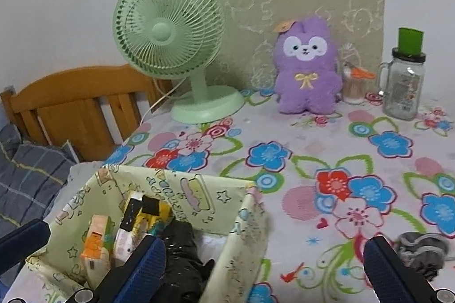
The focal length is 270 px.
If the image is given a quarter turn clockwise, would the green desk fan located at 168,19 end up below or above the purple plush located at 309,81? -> above
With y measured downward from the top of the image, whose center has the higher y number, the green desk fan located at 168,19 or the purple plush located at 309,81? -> the purple plush
